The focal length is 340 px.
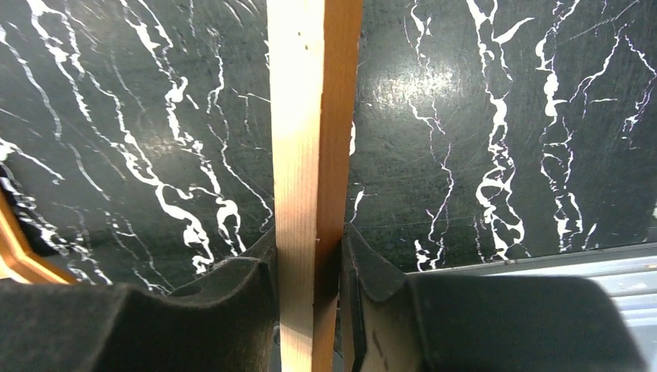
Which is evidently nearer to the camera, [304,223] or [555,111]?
[304,223]

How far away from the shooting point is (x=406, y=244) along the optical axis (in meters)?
0.293

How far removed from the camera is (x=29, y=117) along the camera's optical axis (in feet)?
0.830

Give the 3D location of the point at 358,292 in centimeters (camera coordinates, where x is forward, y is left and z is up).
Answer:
(7.2, -0.6, -2.2)

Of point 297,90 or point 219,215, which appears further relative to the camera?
point 219,215

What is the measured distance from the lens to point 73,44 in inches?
8.82

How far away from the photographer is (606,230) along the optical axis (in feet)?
0.899

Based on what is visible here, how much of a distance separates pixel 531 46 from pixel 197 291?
0.768ft

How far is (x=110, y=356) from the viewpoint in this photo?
0.032m

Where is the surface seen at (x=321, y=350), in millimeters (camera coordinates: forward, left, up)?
(134, 3, -65)

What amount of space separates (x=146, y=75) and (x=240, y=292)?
0.219 m

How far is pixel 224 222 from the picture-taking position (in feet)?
0.959

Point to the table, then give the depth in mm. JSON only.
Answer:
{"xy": [480, 116], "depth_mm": 232}

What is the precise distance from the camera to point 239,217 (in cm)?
28.9

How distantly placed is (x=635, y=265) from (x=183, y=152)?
15.53 inches

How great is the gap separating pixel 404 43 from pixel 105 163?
24.7 centimetres

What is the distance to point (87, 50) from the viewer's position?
0.225m

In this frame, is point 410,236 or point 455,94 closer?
point 455,94
